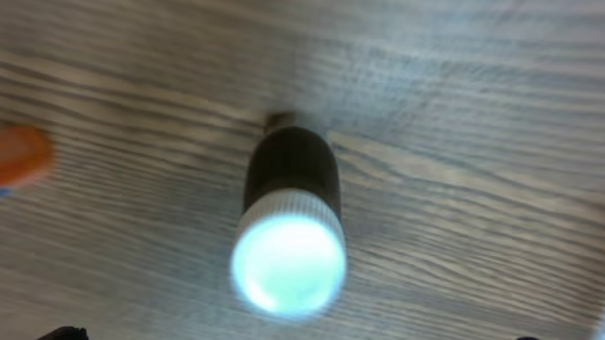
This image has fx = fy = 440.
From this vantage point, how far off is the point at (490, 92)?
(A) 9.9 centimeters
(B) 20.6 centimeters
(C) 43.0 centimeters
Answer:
(B)
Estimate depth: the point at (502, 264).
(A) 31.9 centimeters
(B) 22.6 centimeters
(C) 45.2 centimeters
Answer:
(B)
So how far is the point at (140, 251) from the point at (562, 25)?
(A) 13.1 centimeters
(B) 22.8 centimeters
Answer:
(B)
